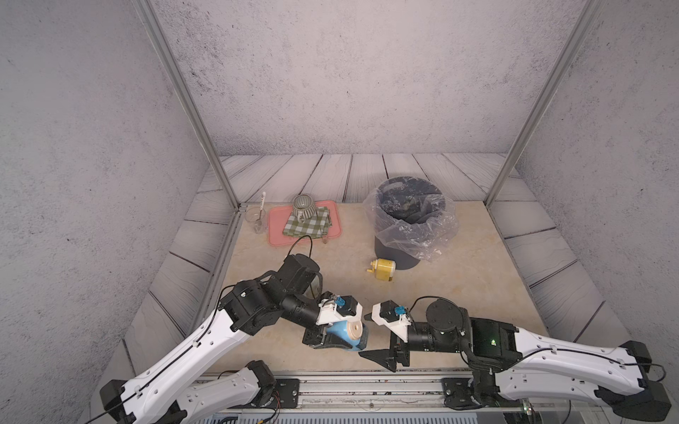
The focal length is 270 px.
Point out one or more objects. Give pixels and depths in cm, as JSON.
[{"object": "blue pencil sharpener", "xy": [351, 331], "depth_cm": 55.6}, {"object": "aluminium mounting rail", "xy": [283, 392], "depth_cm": 74.4}, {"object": "ribbed grey cup", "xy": [304, 209], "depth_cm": 111.2}, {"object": "green checkered cloth", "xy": [318, 225], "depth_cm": 112.7}, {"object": "pink plastic tray", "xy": [278, 215], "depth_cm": 118.8}, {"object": "clear glass with stick", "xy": [256, 215], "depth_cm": 112.6}]
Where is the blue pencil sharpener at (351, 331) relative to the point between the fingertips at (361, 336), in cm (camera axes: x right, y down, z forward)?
-2.3, -2.7, -3.9
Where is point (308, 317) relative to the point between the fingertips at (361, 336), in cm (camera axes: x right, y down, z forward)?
-10.9, -6.5, -6.5
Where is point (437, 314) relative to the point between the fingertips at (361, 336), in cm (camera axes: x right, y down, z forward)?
12.9, -8.9, -11.7
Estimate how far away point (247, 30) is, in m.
0.766
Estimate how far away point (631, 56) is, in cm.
63.3
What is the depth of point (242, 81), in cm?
86.9
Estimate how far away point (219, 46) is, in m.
0.795
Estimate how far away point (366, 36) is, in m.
0.780
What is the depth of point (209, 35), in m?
0.774
